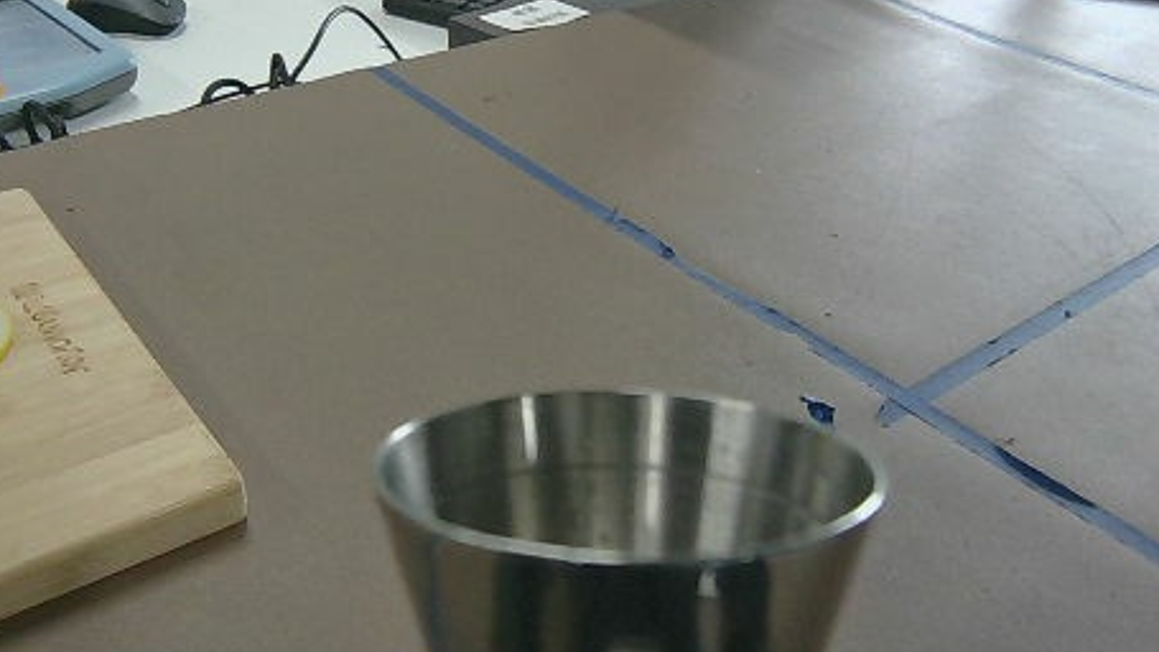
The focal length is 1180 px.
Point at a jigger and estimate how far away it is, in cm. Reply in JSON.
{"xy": [706, 500], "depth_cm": 16.6}
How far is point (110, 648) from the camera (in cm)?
34.2
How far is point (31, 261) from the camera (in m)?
0.488
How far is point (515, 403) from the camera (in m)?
0.166
